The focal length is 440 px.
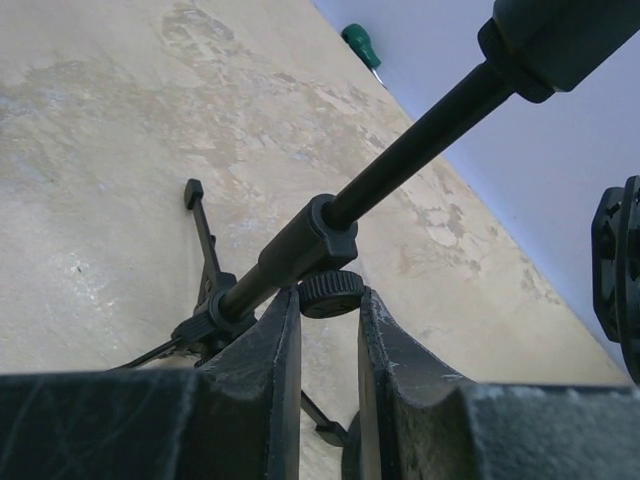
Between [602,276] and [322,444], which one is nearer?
[602,276]

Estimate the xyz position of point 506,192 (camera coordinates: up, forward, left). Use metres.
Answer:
(0.061, 0.546, -0.238)

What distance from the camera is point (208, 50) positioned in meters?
0.39

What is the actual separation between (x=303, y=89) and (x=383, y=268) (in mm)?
199

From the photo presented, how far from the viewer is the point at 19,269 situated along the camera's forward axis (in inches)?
8.97

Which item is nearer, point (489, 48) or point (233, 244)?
point (489, 48)

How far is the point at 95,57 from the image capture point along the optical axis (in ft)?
1.04

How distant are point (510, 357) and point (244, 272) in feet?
0.93

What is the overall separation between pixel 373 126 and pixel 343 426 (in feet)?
1.04

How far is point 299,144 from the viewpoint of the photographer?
39.5cm

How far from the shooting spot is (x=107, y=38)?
0.33 meters

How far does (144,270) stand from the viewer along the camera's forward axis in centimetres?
26.4

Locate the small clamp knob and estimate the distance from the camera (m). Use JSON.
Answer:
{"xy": [332, 293], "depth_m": 0.135}

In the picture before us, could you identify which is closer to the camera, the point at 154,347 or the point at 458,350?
the point at 154,347

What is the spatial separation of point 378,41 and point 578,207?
31.9 cm

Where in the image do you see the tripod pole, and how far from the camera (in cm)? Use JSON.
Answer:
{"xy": [302, 250], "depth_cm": 14.3}

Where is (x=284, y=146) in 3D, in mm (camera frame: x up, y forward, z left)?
(82, 383, 31)

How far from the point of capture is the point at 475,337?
15.95 inches

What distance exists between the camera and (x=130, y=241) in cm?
26.7
